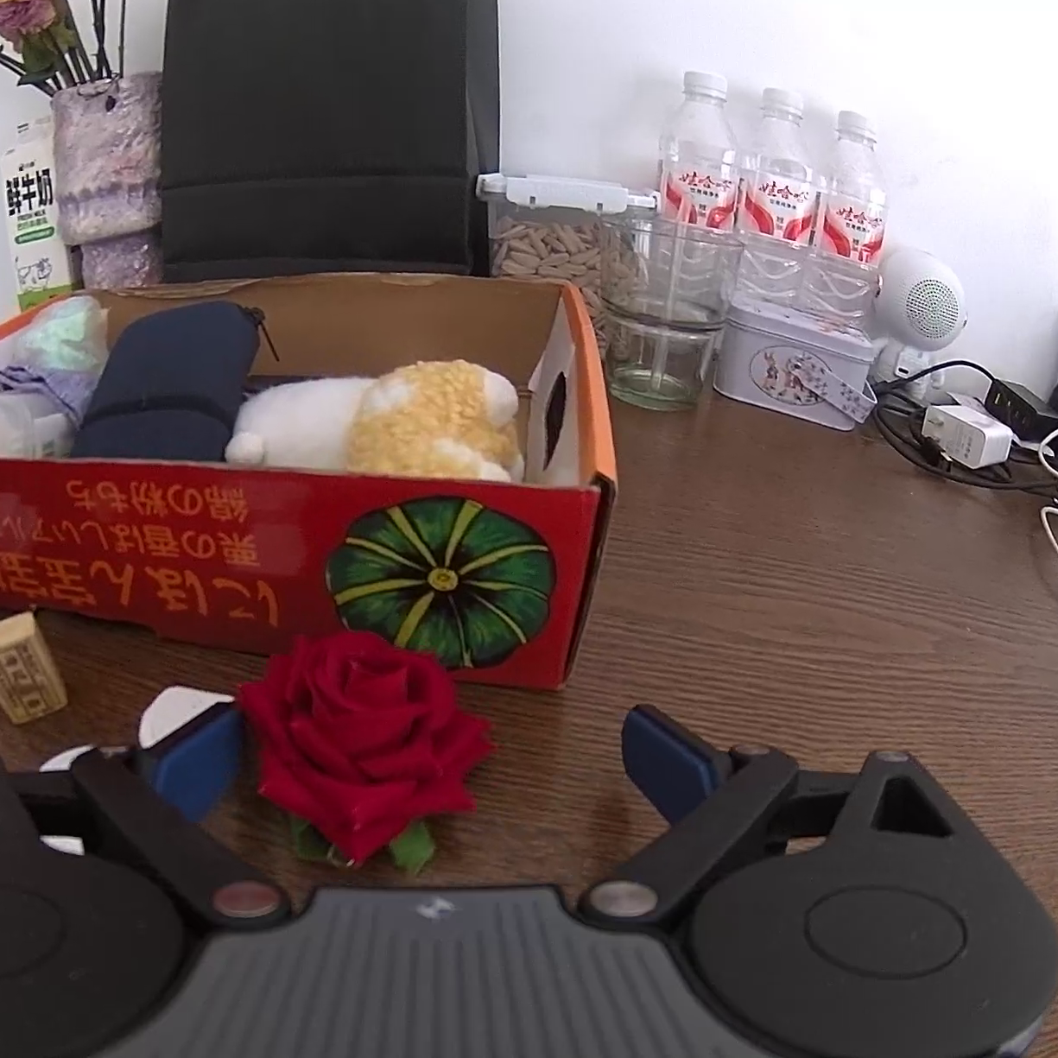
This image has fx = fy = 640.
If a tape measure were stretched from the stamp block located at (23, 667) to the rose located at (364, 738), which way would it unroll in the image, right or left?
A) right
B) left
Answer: A)
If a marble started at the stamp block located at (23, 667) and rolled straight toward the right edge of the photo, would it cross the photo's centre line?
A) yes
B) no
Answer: A)
